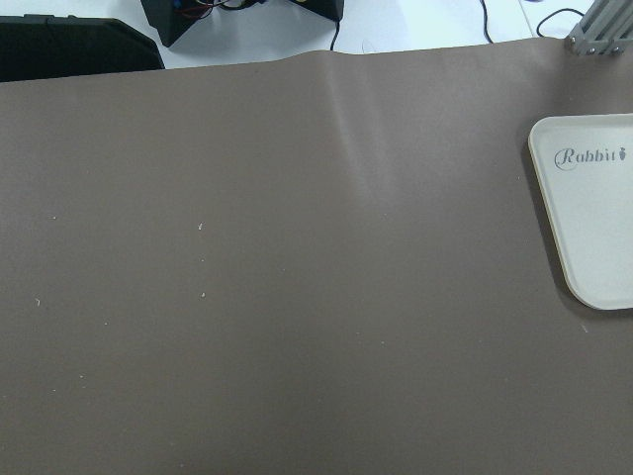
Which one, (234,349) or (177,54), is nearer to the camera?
(234,349)

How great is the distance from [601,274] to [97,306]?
0.499 meters

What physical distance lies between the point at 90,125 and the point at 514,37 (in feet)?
2.051

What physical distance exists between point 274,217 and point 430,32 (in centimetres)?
43.9

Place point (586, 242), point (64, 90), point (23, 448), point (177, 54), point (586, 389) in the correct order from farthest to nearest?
1. point (177, 54)
2. point (64, 90)
3. point (586, 242)
4. point (586, 389)
5. point (23, 448)

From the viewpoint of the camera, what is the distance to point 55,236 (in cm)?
45.8

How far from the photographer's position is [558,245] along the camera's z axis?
1.555 feet

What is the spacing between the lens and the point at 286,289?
44.9 cm

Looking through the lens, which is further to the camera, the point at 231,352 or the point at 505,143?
the point at 505,143

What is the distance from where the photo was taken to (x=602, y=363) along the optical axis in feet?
1.432

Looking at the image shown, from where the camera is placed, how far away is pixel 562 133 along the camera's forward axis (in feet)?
1.719

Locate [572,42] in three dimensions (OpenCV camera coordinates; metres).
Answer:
(0.313, -0.243, 0.562)

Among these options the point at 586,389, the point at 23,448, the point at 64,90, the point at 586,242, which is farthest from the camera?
the point at 64,90

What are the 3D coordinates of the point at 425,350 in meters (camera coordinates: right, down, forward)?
(0.103, 0.104, 0.434)

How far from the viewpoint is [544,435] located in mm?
412

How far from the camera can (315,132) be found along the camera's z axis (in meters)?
0.513

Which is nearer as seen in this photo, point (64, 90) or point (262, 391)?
point (262, 391)

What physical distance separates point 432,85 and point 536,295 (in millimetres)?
265

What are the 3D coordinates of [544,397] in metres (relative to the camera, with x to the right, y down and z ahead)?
(0.210, 0.145, 0.424)

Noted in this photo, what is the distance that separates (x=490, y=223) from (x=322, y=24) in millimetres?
421

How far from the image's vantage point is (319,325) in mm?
438

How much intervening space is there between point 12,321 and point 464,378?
1.391ft

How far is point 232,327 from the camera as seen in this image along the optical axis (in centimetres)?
43.4
